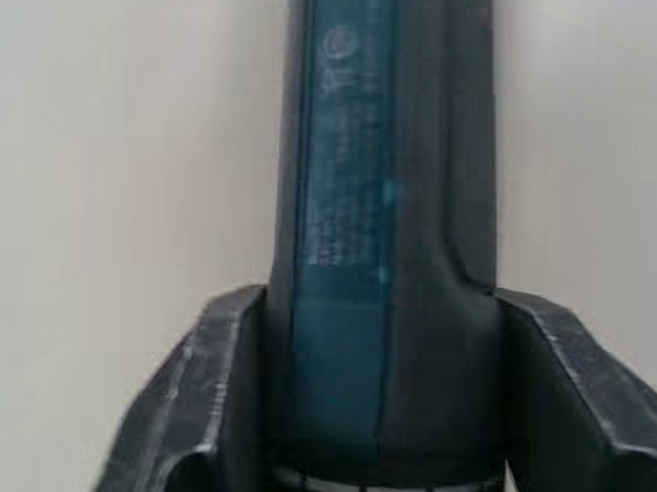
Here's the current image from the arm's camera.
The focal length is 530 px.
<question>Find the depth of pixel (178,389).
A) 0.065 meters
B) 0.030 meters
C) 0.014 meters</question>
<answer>A</answer>
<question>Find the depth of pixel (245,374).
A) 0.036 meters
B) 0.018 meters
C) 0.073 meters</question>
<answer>C</answer>
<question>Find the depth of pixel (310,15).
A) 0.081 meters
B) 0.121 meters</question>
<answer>A</answer>
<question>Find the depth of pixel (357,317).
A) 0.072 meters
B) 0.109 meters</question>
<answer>A</answer>
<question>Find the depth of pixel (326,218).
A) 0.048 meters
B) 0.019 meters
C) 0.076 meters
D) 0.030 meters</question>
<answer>C</answer>
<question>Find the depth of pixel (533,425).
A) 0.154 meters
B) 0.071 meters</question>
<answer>B</answer>
